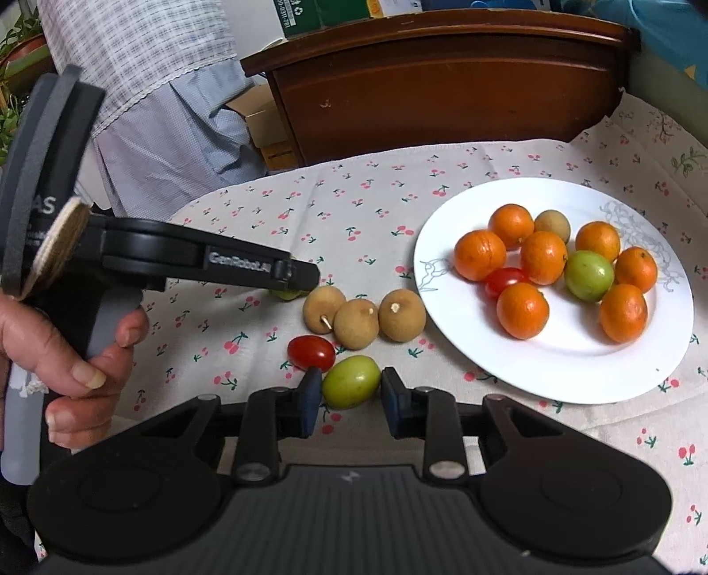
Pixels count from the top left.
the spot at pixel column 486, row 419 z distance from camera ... 83 mm
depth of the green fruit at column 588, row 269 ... 152 mm
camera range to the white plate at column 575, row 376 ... 133 mm
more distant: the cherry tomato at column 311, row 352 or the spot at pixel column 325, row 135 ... The spot at pixel column 325, row 135
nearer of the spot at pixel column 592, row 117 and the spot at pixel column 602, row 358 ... The spot at pixel column 602, row 358
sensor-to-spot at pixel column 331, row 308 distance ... 195 mm
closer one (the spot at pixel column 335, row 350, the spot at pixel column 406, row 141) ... The spot at pixel column 335, row 350
